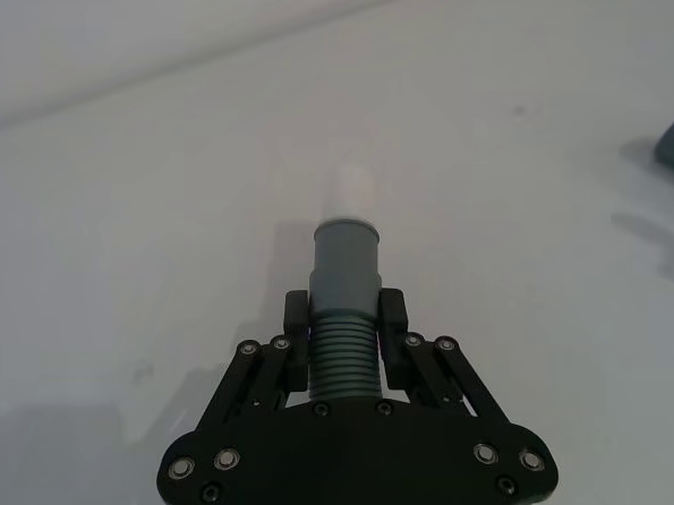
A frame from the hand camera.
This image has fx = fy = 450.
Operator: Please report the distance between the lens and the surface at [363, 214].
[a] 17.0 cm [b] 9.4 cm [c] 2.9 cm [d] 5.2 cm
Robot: a
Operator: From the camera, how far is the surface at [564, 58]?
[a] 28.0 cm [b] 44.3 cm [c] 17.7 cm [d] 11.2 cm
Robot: a
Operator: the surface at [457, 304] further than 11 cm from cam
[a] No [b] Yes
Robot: b
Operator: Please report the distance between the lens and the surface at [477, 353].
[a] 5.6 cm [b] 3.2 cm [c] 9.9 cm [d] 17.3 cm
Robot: d
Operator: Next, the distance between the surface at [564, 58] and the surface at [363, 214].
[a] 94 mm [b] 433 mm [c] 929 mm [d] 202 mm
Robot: d
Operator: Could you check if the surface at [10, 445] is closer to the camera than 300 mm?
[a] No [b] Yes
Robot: b
